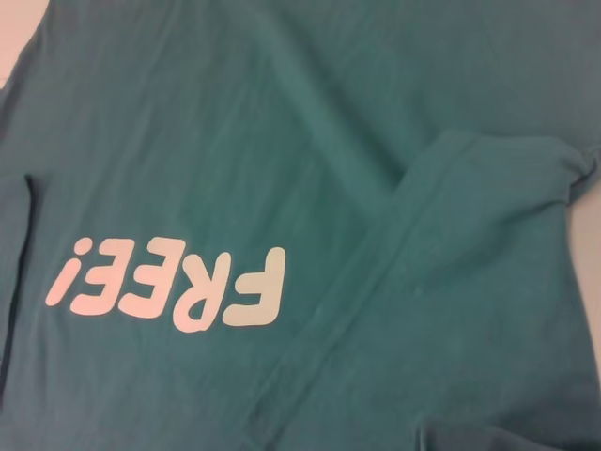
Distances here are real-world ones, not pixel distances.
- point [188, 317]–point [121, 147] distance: 17 centimetres
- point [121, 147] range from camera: 44 centimetres
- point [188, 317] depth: 33 centimetres
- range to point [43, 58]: 55 centimetres
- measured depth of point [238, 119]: 40 centimetres
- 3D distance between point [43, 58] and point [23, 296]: 26 centimetres
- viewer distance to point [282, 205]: 34 centimetres
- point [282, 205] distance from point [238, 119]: 9 centimetres
